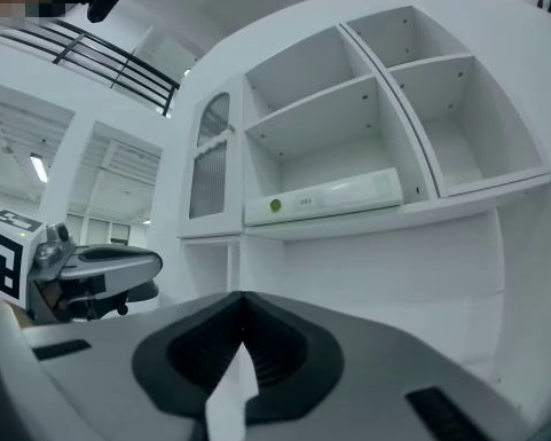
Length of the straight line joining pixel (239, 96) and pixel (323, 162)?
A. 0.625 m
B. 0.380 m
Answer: B
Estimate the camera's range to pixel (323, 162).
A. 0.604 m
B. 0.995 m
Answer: A
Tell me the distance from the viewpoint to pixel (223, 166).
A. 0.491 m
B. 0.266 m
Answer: A
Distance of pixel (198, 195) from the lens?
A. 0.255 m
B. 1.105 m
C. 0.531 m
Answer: C
